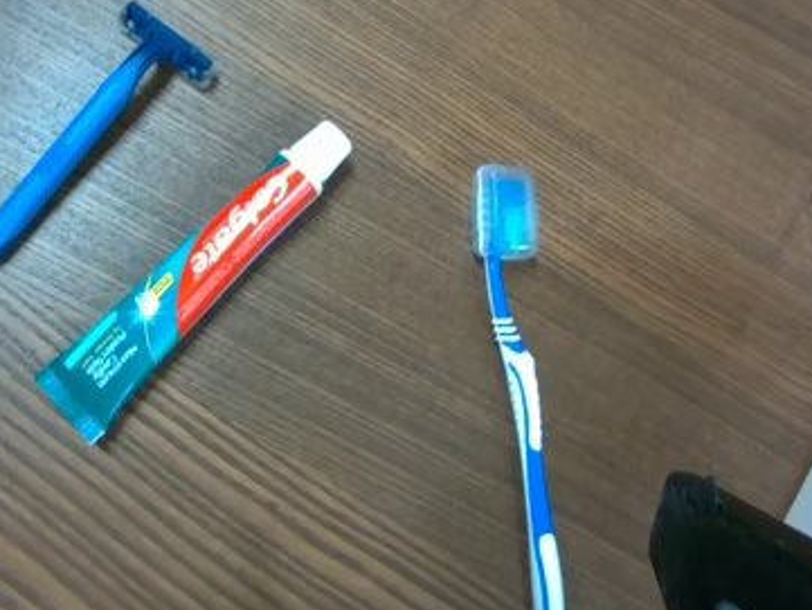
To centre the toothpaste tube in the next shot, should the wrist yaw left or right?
Left
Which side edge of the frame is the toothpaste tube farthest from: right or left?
Right
